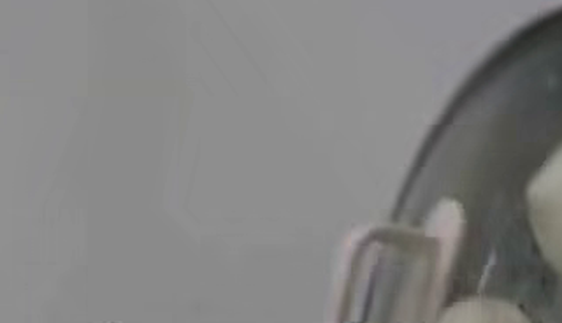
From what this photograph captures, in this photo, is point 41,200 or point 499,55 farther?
point 41,200

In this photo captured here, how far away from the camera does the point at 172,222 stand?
547mm

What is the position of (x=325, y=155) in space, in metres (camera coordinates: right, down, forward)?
(0.042, -0.005, 0.579)

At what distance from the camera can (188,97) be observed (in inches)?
22.18

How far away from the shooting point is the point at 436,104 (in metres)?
0.61

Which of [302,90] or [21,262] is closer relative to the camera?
[21,262]

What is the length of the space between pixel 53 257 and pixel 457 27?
463 millimetres

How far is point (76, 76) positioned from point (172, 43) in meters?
0.10

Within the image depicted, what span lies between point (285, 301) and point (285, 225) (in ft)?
0.24

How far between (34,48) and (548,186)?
0.47m

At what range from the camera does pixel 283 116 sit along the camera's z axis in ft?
1.89

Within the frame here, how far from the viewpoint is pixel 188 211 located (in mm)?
551

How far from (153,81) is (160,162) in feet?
0.26

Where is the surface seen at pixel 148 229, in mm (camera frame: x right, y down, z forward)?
(-129, 65, 543)

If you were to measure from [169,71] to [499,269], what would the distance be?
0.35 meters

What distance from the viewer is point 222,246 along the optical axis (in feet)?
1.81

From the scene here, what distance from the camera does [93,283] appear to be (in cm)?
52.9

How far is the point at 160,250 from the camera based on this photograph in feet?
1.78

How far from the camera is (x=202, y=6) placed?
1.890 feet

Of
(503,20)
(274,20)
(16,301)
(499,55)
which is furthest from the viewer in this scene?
(503,20)

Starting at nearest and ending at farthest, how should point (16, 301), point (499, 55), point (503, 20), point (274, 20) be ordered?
1. point (499, 55)
2. point (16, 301)
3. point (274, 20)
4. point (503, 20)

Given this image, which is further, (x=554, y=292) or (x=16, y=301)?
(x=16, y=301)

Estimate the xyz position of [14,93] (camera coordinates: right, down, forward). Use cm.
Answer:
(-25.9, -6.6, 53.8)
